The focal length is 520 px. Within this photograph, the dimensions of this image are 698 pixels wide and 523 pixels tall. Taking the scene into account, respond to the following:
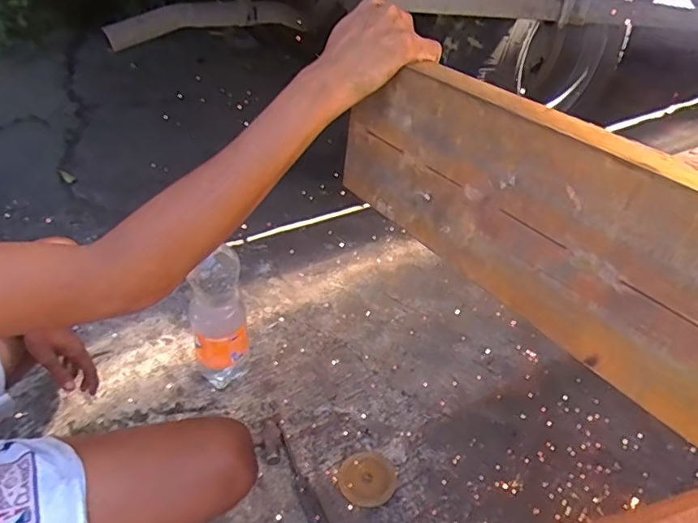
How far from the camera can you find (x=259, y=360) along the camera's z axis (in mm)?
1086

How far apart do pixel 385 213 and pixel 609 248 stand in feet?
0.785

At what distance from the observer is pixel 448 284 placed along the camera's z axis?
133.5cm

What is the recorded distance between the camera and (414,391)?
3.412 feet

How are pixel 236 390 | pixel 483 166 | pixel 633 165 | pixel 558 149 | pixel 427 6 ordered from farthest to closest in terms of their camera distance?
pixel 236 390 > pixel 427 6 > pixel 483 166 > pixel 558 149 > pixel 633 165

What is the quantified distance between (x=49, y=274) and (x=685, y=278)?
45.5cm

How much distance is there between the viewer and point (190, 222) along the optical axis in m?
0.442

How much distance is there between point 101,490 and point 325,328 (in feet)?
2.109

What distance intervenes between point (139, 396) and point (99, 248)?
2.131ft

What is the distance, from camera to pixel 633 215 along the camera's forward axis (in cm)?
32.2

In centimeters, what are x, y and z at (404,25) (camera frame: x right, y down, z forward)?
(4.8, -20.7, 45.6)

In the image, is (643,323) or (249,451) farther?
(249,451)

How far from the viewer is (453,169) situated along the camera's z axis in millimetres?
439

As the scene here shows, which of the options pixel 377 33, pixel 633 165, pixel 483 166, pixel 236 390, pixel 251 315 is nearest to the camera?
pixel 633 165

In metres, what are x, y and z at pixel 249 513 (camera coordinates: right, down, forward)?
(-0.160, 0.407, 0.838)

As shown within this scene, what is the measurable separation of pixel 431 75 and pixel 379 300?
33.89 inches

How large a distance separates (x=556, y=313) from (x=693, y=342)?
3.60 inches

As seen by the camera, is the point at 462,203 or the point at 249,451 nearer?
the point at 462,203

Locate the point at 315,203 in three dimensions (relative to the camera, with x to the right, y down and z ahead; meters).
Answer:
(-0.096, -0.167, 1.492)

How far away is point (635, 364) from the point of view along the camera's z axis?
352 millimetres

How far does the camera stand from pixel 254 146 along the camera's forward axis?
0.447m

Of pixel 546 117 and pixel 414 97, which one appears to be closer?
pixel 546 117

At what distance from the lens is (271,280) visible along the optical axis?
1.294m
